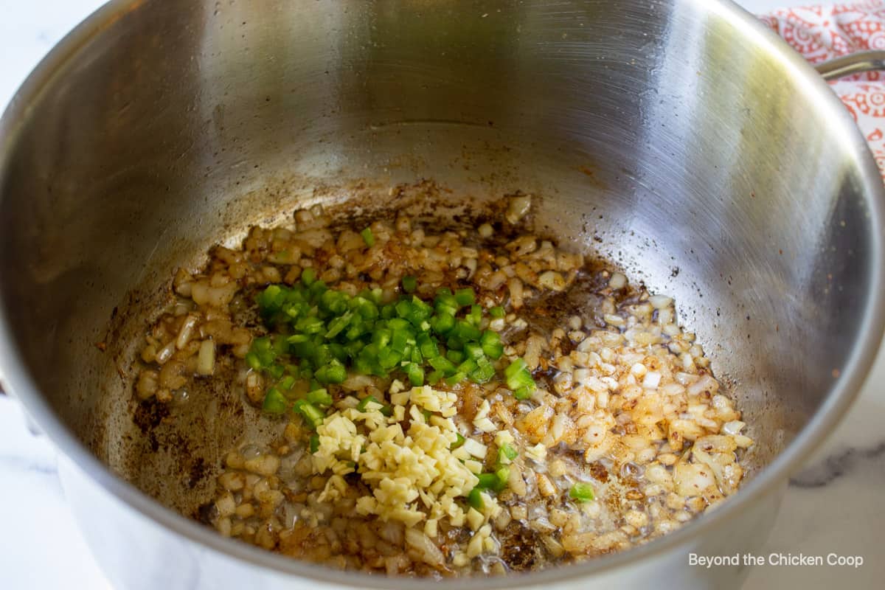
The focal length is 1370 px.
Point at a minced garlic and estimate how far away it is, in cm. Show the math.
Pixel: (403, 457)
Edge pixels: (319, 425), (496, 505)
Size in the image = sqrt((496 - 319)^2 + (505 - 425)^2) = 194 px
Real size: about 6.0 cm
Depth = focal length * real size / size in the image = 1370 * 6.0 / 194 = 42.4 cm
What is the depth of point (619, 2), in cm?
45.4
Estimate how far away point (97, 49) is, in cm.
40.9
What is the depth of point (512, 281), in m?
0.48
